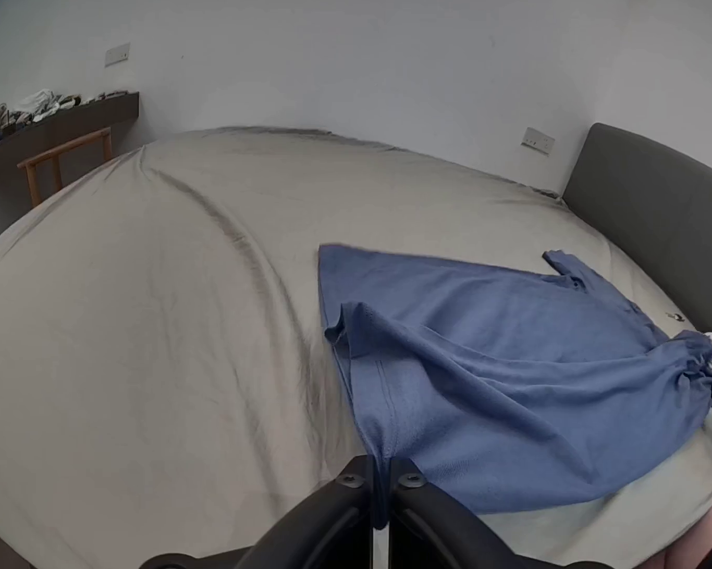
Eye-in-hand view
> For this image, determine the depth of the spot at pixel <165, 387>.
[A] 20.2 centimetres [B] 40.2 centimetres
A
> Can you tell me which is farther away, the spot at pixel <522, 354> or the spot at pixel <608, 146>?
[A] the spot at pixel <522, 354> [B] the spot at pixel <608, 146>
B
> Work out whether the spot at pixel <148, 239> or the spot at pixel <569, 124> is the more distant one.
[A] the spot at pixel <569, 124> [B] the spot at pixel <148, 239>
A
> Is the spot at pixel <322, 120> more than 300 centimetres from where the picture was taken?
[A] Yes [B] No
B
> The spot at pixel <464, 88> — depth?
[A] 69.7 centimetres [B] 111.3 centimetres
B
